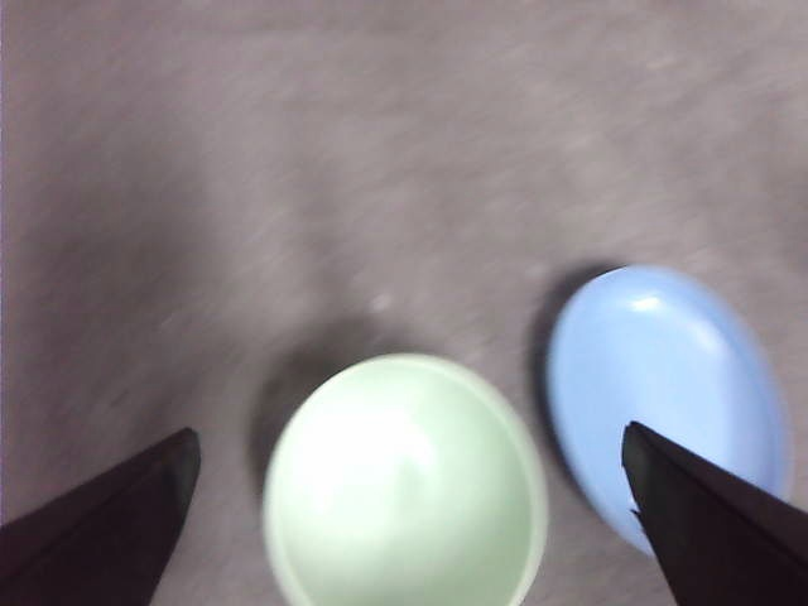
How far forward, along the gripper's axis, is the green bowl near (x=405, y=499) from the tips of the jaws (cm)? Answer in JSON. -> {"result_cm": 15.7}
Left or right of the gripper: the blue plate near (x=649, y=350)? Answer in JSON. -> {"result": "right"}
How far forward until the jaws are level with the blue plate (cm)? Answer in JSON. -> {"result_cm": 27.2}
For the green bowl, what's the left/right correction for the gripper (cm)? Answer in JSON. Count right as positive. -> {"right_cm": -0.5}
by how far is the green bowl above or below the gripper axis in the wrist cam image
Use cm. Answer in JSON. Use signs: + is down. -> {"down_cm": 14.3}
